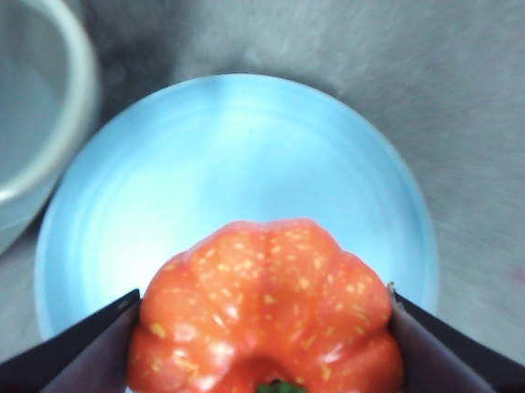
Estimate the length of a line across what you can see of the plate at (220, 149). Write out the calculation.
True span ~ 19.1 cm
Edges: (46, 212), (417, 186)
Span in the image = sqrt((417 - 46)**2 + (212 - 186)**2) = 372 px
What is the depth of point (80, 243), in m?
0.220
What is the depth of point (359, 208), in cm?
24.5
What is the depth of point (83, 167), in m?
0.208
